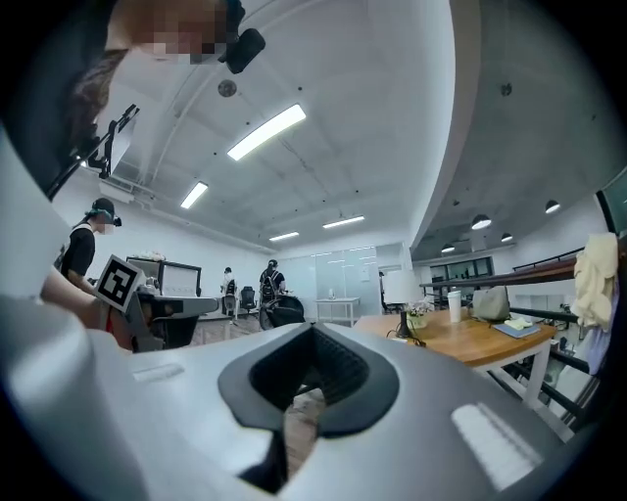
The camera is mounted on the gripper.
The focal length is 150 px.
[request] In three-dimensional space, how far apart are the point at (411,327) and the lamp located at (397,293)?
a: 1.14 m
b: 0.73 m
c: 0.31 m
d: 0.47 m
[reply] c
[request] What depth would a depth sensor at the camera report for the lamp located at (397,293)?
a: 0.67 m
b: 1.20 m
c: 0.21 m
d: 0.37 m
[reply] a
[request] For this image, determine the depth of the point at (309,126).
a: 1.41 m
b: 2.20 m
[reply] b
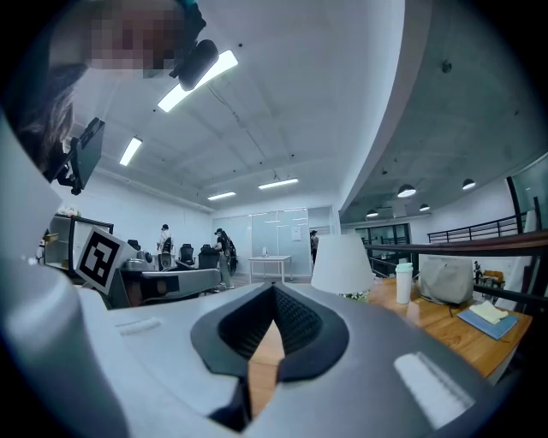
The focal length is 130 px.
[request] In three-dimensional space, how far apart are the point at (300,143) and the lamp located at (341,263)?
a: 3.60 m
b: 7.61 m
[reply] a
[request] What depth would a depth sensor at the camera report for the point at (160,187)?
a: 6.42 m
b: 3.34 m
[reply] b
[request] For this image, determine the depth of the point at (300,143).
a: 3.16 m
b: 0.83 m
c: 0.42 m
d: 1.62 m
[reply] a
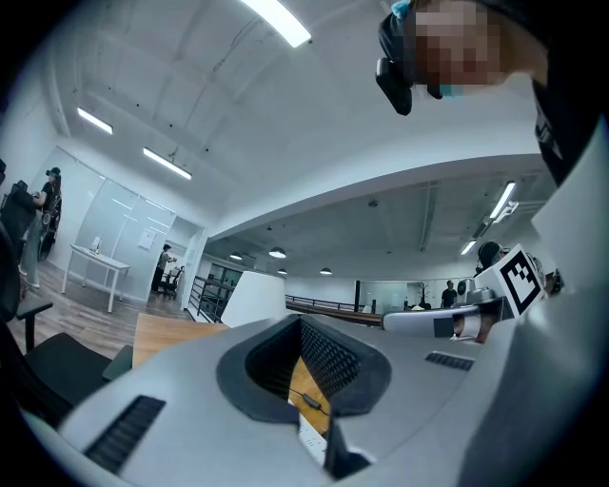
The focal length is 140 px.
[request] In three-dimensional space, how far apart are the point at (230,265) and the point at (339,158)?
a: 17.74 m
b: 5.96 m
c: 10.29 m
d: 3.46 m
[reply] b
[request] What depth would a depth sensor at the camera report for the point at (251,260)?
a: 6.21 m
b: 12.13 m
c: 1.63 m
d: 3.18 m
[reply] a
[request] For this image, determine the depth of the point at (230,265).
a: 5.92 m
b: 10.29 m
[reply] a
